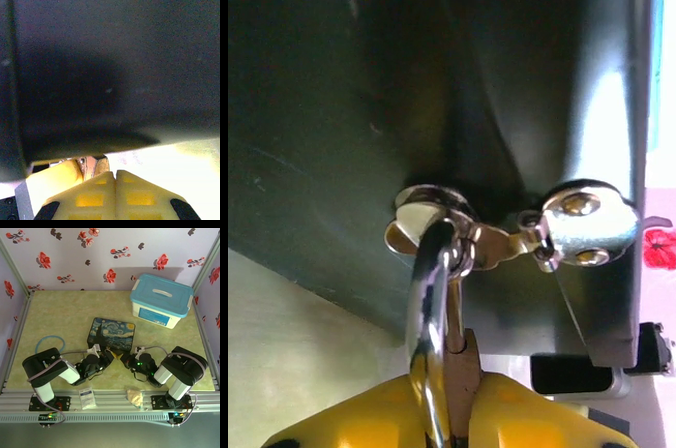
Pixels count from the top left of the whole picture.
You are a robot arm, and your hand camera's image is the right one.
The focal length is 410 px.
Am I, at my fingertips, closer than 9 cm to the padlock @ x=429, y=309? Return a boolean.

True

